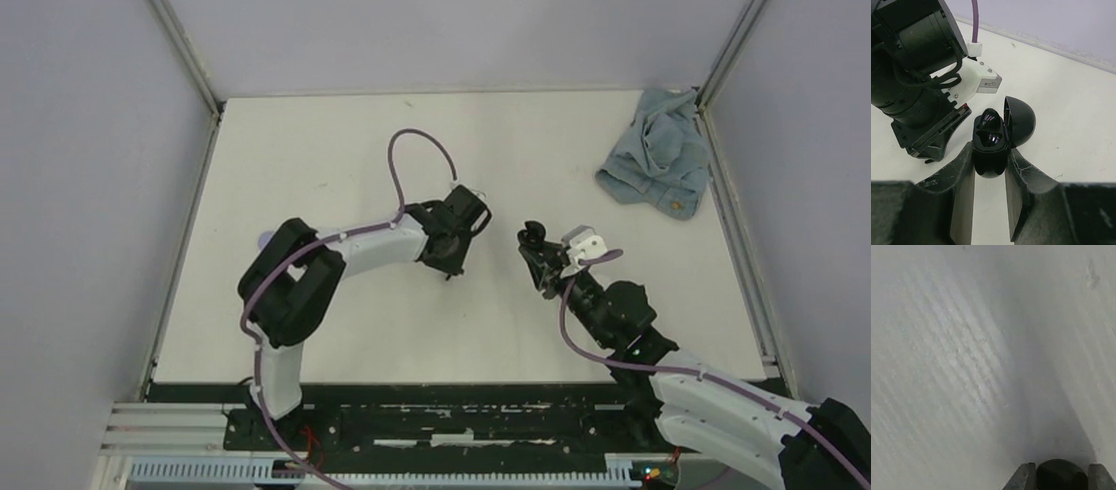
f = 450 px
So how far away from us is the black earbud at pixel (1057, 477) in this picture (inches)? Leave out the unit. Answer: 5.5
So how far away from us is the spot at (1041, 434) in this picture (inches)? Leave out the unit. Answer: 5.7
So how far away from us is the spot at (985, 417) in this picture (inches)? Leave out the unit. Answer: 5.7
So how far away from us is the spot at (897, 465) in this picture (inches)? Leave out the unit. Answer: 6.1
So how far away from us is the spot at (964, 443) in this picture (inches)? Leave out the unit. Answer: 5.9
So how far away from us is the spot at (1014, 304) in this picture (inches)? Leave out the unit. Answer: 5.2
